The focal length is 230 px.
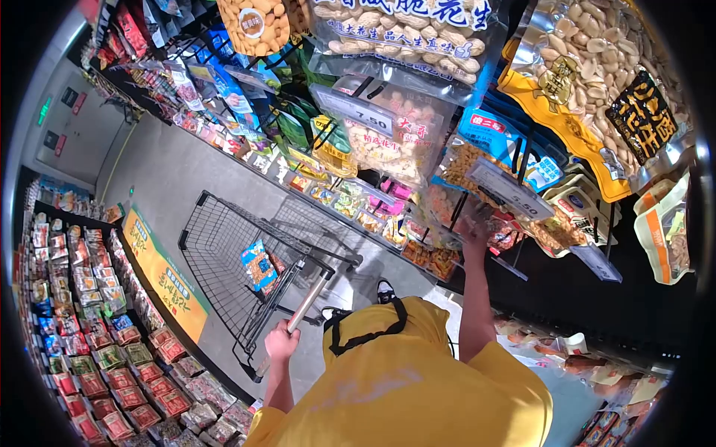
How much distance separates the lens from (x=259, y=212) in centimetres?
155.4

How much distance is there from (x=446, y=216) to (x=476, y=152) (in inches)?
12.56

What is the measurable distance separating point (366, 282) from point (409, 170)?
3.558 feet

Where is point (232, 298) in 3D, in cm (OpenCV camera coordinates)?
(-54.1, 35.3, 87.3)

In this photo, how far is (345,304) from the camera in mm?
1398

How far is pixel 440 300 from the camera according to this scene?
129.2 centimetres

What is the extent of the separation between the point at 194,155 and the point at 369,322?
2154 millimetres

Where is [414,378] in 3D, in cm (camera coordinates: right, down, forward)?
(8.0, 21.5, 24.8)

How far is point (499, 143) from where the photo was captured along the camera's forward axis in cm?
26.0

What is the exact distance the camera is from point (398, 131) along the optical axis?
0.329 metres

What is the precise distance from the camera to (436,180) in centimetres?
43.1

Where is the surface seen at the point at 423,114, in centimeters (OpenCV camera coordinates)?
(10.4, -15.9, 31.2)

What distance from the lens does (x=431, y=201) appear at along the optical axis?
0.636 metres

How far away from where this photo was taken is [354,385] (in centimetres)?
26.8

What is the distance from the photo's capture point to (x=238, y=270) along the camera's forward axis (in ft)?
3.562

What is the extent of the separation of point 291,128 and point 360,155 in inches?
13.56

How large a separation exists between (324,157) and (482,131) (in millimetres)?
555
